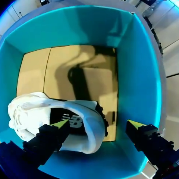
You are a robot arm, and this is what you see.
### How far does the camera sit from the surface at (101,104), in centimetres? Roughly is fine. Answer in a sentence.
The surface at (101,104) sits 20 centimetres from the camera.

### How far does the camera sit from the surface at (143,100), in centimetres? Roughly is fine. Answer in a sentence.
The surface at (143,100) sits 10 centimetres from the camera.

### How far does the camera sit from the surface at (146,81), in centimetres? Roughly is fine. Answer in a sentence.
The surface at (146,81) sits 9 centimetres from the camera.

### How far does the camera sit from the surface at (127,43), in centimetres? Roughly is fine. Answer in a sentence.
The surface at (127,43) sits 14 centimetres from the camera.

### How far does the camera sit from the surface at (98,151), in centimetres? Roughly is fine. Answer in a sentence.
The surface at (98,151) sits 14 centimetres from the camera.

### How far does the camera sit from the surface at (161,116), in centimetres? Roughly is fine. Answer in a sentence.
The surface at (161,116) sits 20 centimetres from the camera.

